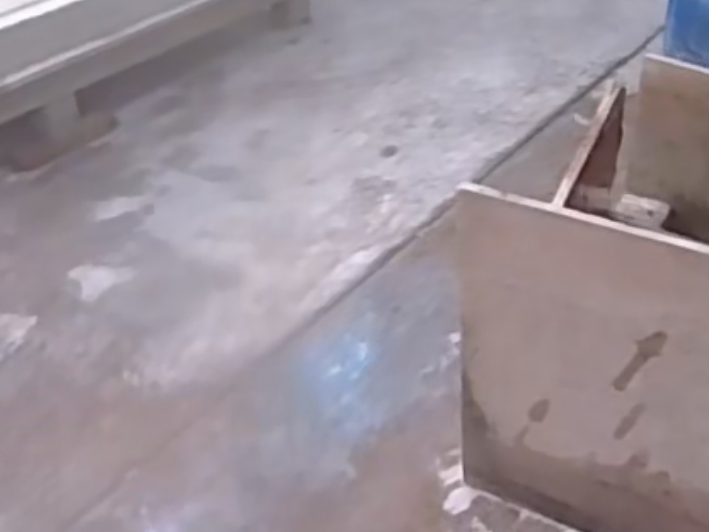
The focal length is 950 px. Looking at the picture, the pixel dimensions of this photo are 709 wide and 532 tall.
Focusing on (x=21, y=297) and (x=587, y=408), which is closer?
(x=587, y=408)

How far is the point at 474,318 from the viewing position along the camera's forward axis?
1282 mm

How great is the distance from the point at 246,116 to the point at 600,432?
1422 millimetres

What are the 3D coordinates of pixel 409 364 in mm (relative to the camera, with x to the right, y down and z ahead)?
(106, 177, 1736)

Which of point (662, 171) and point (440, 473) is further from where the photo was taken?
point (662, 171)

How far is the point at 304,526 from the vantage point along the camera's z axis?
4.959ft

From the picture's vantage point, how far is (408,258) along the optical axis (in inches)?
77.53

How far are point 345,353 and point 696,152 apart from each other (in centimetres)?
78.7

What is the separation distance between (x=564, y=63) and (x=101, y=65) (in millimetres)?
1150

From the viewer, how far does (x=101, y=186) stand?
2.207 metres

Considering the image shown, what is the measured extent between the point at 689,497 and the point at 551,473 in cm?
20.7

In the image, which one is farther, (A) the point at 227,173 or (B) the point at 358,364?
(A) the point at 227,173

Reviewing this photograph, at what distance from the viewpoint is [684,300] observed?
3.522ft

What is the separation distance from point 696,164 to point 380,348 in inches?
28.36

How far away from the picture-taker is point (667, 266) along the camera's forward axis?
1.058 metres

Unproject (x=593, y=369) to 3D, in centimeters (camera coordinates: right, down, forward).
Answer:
(31.5, 13.5, 122.2)

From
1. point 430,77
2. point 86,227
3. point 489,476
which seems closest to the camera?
point 489,476

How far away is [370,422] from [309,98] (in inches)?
41.77

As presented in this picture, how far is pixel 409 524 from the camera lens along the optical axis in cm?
148.3

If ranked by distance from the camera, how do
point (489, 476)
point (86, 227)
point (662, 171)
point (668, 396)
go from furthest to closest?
point (86, 227) > point (662, 171) > point (489, 476) > point (668, 396)

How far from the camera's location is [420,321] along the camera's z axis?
194.0cm

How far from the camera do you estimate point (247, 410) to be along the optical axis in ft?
5.571

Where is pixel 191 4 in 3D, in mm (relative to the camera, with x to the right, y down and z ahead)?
(-401, -661, 2448)
